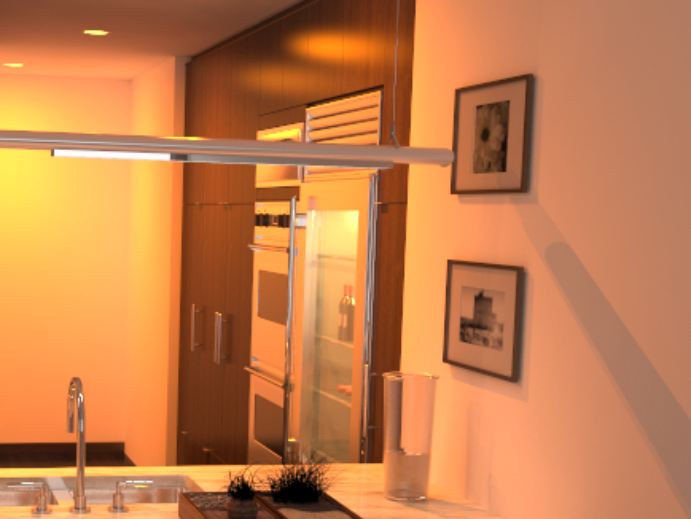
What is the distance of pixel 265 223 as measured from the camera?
630 cm

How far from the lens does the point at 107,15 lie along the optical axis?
21.5 ft

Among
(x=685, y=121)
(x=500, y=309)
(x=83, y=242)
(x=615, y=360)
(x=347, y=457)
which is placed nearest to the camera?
(x=685, y=121)

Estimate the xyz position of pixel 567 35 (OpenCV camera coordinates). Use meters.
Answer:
(0.53, -0.53, 3.50)

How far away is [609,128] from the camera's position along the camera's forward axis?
3286 mm

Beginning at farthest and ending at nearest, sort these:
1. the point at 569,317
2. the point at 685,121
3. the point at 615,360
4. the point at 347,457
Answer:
the point at 347,457
the point at 569,317
the point at 615,360
the point at 685,121

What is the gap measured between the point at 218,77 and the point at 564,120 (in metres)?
4.09

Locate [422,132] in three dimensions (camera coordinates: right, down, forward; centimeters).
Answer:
(23, -38, 442)

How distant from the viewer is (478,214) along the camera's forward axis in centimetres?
398

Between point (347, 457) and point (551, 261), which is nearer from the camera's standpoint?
point (551, 261)

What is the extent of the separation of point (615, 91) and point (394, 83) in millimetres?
1605

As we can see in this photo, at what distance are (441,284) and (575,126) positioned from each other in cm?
91

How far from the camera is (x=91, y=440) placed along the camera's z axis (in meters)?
9.76

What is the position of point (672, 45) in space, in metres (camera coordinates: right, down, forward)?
(0.67, -0.44, 3.04)

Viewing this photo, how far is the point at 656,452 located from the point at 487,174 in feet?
3.63

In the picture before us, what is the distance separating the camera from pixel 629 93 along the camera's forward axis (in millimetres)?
3204

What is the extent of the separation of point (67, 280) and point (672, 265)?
23.5ft

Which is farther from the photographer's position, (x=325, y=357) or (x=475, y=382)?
(x=325, y=357)

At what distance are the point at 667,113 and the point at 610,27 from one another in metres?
0.34

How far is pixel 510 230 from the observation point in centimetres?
378

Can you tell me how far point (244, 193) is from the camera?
679 cm

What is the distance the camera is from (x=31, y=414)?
31.6 feet
